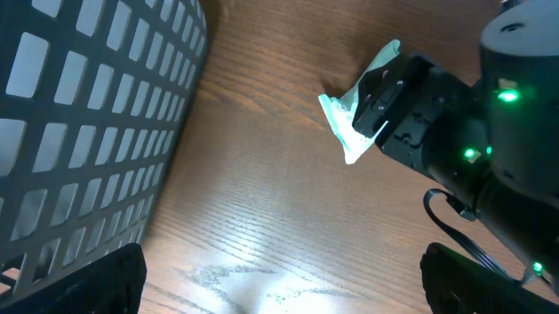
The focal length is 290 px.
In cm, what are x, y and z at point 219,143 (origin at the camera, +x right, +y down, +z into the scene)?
(-7.2, -1.7, 35.3)

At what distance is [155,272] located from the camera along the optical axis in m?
0.36

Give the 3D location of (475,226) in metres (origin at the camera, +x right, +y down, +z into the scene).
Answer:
(0.228, 0.081, 0.331)

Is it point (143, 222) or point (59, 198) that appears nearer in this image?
point (59, 198)

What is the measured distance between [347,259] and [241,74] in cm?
25.7

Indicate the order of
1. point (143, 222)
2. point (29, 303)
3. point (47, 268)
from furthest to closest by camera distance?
point (143, 222)
point (47, 268)
point (29, 303)

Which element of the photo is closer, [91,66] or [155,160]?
[91,66]

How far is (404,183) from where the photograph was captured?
1.103 feet

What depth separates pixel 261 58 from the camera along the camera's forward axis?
1.134 feet

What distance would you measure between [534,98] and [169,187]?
352 millimetres

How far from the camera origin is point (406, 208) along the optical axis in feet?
1.10

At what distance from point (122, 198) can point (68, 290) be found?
0.698 feet

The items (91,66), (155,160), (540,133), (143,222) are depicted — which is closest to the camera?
(540,133)

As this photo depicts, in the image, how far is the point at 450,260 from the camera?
0.257ft

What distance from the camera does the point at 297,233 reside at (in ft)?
1.14

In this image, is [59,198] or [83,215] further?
[83,215]

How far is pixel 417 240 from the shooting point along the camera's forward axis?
1.106 ft

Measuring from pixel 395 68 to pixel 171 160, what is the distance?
0.896 feet

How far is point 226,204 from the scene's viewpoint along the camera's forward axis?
0.35m

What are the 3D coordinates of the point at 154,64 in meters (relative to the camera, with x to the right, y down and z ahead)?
(-0.096, -0.071, 0.221)

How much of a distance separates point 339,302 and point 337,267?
43 mm

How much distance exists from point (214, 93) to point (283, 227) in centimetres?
18.3

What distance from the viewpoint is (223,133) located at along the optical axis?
0.35m
